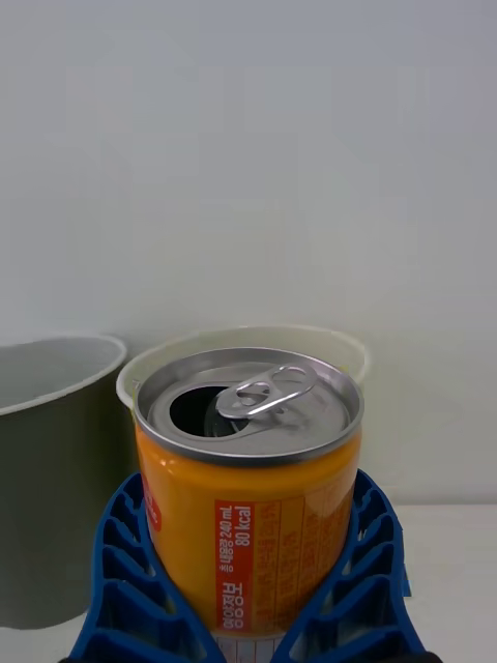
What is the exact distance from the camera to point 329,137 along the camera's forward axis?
367mm

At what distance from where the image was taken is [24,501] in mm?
323

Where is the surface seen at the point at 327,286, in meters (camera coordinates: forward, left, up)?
(0.411, -0.081, 0.046)

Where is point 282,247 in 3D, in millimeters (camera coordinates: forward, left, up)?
(403, -35, 84)

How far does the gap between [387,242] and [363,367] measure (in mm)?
139

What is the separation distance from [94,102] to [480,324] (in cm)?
43.5

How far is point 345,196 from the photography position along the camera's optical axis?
381 mm

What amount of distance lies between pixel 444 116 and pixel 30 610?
0.57m

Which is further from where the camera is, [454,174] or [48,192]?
[48,192]

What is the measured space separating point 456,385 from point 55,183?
46.7 centimetres

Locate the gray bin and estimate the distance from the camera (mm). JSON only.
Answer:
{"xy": [47, 466], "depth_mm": 322}

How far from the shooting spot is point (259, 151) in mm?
378

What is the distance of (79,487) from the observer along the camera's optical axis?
1.143 ft

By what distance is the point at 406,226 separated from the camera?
1.259ft

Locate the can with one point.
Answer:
[250, 487]

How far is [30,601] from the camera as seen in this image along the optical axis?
362 mm

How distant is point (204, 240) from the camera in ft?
1.34

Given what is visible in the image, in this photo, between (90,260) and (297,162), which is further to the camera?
(90,260)
